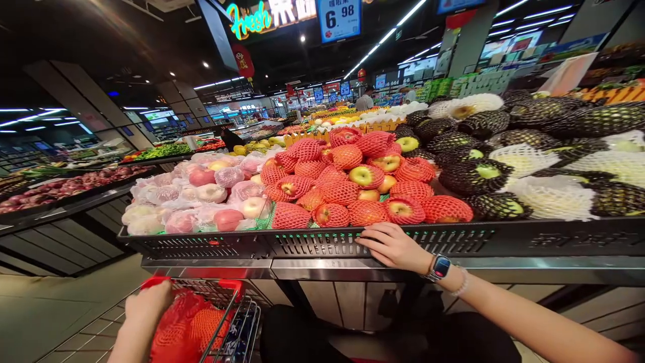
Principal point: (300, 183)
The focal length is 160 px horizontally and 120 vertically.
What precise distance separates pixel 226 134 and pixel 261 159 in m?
2.727

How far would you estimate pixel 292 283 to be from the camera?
0.515m

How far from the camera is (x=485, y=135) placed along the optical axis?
0.410m

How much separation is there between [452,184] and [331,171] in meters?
0.251

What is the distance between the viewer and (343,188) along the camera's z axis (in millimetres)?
345

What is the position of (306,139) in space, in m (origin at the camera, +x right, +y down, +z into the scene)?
(0.015, -0.155, 0.417)

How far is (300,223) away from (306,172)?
170 millimetres

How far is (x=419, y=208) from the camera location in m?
0.297

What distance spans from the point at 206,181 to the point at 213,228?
0.194 meters

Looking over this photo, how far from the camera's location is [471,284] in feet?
0.795

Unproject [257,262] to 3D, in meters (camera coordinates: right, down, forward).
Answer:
(-0.121, 0.289, 0.440)

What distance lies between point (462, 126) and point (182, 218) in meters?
0.820

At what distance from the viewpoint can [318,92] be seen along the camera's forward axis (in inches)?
105.56

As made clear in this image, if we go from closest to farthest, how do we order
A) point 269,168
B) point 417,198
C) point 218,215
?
point 417,198 → point 218,215 → point 269,168

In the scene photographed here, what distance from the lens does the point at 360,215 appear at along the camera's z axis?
12.62 inches

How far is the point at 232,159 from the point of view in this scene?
683 millimetres

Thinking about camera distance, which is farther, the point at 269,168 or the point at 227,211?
the point at 269,168

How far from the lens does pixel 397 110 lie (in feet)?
8.677

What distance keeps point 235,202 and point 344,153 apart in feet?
1.164

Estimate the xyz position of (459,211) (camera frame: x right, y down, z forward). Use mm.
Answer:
(285, 65, 285)

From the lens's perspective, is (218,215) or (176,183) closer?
(218,215)

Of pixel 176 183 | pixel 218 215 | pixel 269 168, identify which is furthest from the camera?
pixel 176 183

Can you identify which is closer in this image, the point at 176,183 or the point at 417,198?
the point at 417,198
